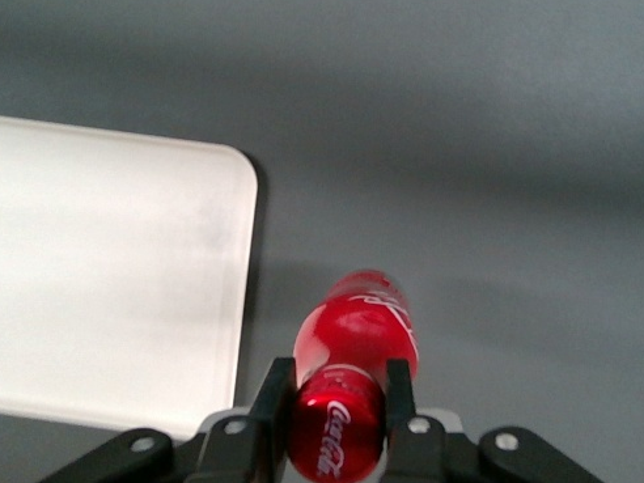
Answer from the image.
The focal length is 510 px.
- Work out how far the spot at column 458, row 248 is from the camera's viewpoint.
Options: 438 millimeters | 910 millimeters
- 438 millimeters
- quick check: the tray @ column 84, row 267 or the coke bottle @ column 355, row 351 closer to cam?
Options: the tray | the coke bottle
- the coke bottle
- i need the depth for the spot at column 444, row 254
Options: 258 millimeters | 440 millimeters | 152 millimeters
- 440 millimeters
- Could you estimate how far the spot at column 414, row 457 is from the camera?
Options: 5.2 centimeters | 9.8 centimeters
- 9.8 centimeters
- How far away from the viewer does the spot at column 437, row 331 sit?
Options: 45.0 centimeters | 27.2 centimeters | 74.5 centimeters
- 45.0 centimeters
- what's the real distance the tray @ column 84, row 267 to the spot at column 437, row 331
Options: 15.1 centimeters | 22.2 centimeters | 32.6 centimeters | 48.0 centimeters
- 32.6 centimeters
